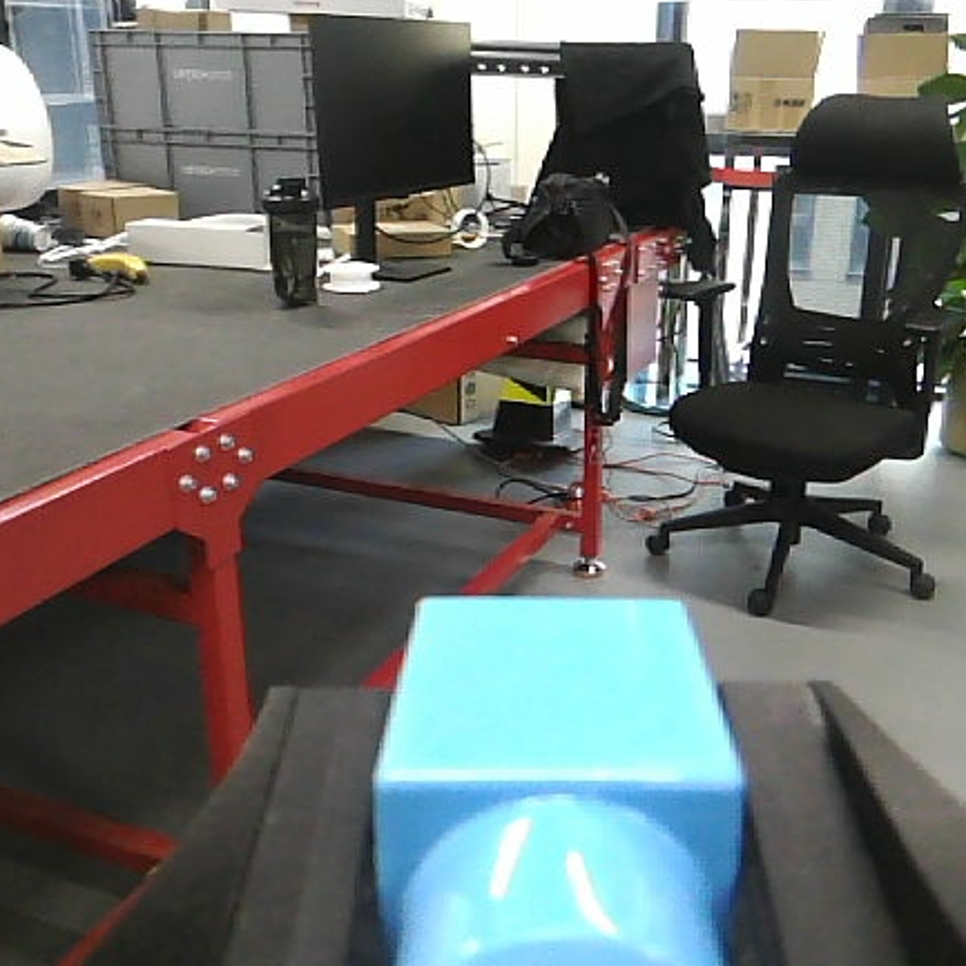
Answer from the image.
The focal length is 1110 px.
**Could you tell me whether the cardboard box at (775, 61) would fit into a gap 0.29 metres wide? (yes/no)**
yes

